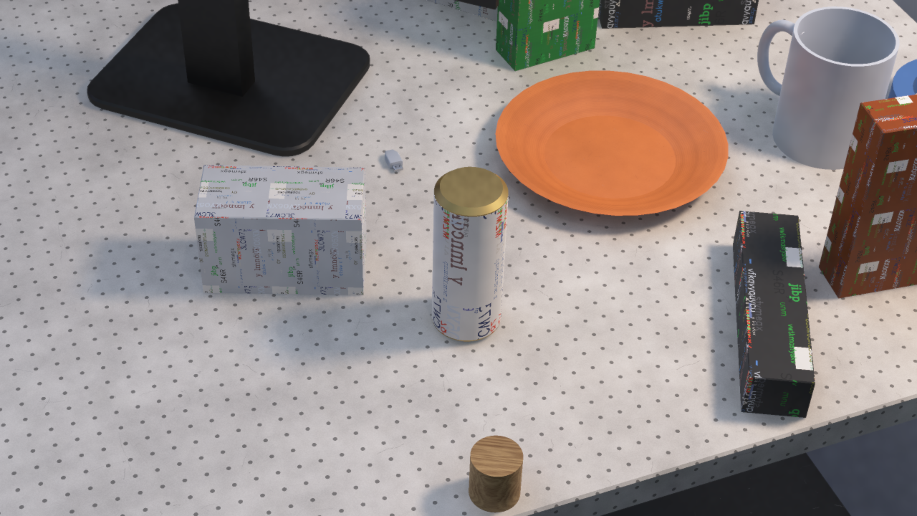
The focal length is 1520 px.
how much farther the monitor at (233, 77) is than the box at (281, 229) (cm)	20
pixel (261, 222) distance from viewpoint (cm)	113
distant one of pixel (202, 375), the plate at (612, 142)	plate at (612, 142)
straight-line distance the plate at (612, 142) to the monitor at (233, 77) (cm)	34
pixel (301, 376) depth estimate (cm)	112
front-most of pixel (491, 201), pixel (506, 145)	pixel (491, 201)
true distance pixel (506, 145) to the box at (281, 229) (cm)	25
